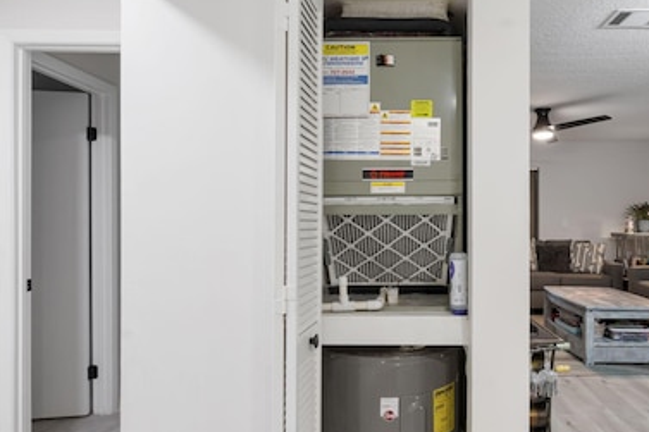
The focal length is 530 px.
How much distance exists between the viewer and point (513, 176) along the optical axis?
63.1 inches

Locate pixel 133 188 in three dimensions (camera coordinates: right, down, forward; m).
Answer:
(-0.60, -0.09, 1.82)

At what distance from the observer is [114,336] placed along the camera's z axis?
11.5ft

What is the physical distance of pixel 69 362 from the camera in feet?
11.4

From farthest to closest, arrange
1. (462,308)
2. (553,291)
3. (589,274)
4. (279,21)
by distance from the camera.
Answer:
(589,274)
(553,291)
(462,308)
(279,21)

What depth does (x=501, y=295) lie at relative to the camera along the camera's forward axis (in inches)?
63.4

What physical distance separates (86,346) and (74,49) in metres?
1.80

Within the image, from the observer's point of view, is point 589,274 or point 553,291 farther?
point 589,274

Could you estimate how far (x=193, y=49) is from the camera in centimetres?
180

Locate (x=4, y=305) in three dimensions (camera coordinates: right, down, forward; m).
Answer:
(-1.43, 0.41, 2.62)

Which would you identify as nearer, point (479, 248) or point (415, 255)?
point (479, 248)

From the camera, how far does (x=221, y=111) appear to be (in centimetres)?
178

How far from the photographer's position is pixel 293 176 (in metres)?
1.41

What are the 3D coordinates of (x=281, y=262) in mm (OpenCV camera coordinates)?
(-104, 123, 1405)

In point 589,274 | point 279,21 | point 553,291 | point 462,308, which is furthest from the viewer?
point 589,274

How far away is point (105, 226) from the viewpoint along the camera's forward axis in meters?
3.48

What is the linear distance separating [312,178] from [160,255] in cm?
57

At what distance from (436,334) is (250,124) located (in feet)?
3.01

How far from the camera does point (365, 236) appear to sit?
1.93 meters

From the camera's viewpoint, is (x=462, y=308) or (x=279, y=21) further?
(x=462, y=308)

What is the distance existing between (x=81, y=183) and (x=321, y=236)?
2273mm

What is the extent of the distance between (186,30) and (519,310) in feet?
4.56

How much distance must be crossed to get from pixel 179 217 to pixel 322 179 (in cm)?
48
